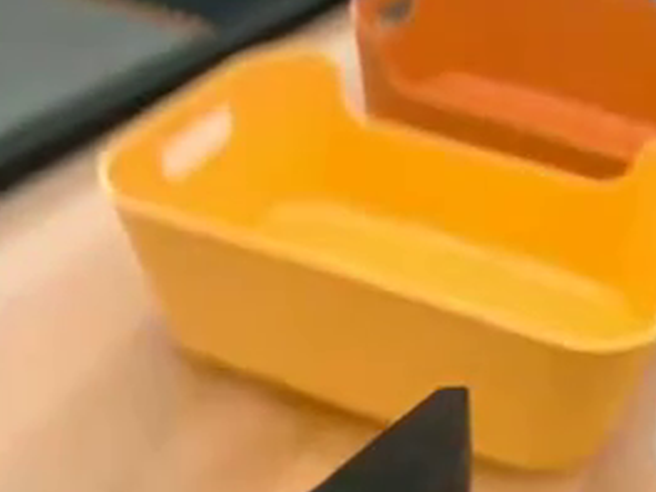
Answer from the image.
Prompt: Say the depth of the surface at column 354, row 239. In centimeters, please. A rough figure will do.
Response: 38 cm.

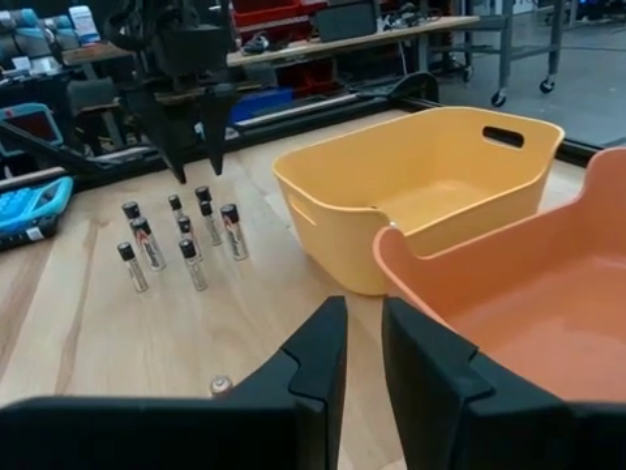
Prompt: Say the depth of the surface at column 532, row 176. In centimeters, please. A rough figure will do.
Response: 33 cm.

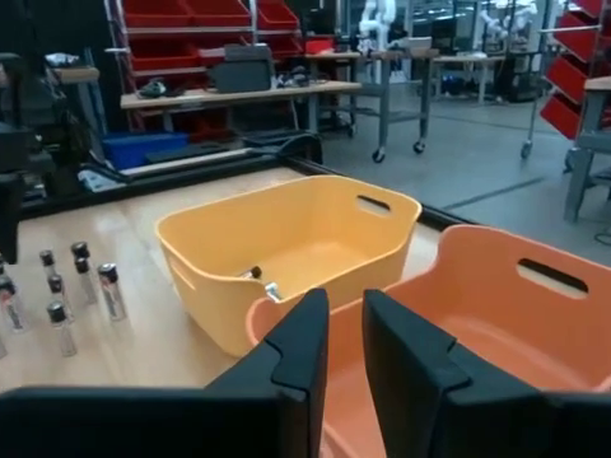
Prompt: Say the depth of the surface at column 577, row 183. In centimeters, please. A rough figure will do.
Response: 243 cm.

